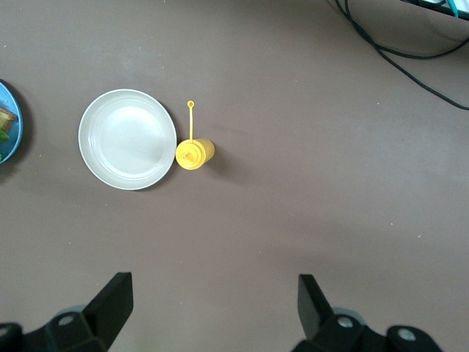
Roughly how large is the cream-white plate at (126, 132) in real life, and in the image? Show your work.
Real span ≈ 19.8 cm
Edges: (127, 89), (127, 189)
Apparent span = 189 - 89 = 100 px
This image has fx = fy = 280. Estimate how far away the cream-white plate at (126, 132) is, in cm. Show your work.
Distance from the camera = focal length × real span / apparent span = 280 × 19.8 / 100 = 55.4 cm
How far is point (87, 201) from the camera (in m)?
0.607
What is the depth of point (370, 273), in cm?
60.6
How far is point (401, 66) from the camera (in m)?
0.544
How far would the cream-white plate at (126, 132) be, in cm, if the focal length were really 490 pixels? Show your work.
Distance from the camera = focal length × real span / apparent span = 490 × 19.8 / 100 = 97.0 cm
